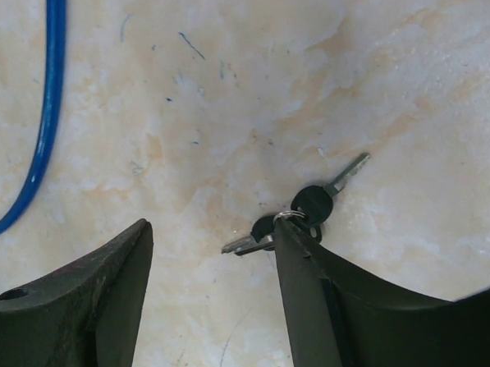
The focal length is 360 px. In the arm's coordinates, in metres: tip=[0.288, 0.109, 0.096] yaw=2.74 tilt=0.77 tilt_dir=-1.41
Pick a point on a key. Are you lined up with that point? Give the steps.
Key: pixel (312, 202)
Spot straight below the gripper: (278, 182)
Offset right in the image ≈ 0.024 m
Offset up in the image ≈ -0.007 m
Image right, in the arm's axes = (cos(yaw), sin(yaw)) = (cos(2.74), sin(2.74)) = (-0.920, 0.391)
Image up, in the arm's axes = (-sin(yaw), cos(yaw)) = (-0.391, -0.920)
Move = offset right * image right + offset up * image up = 0.024 * (-0.920, 0.391) + (-0.007) * (-0.391, -0.920) = (-0.019, 0.016) m
Goal = tip + move = (0.288, 0.109) + (-0.019, 0.016) = (0.269, 0.125) m
Length of the move = sqrt((-0.019)^2 + 0.016^2) = 0.025 m
Lined up (within 0.02 m)? 0.025 >= 0.02, so no
